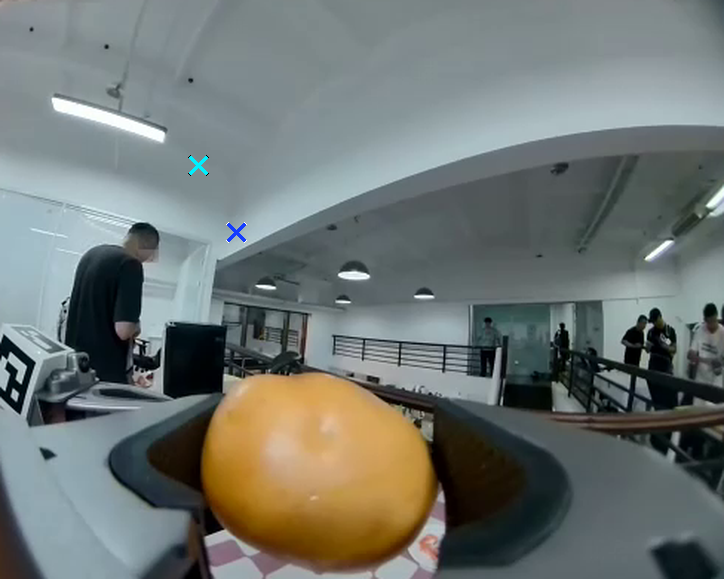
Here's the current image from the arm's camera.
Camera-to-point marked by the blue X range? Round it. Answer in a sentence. That's 2.7 m.
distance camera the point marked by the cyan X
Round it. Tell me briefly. Approximately 2.5 m.
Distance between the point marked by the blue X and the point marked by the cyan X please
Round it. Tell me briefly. Roughly 1.3 m.
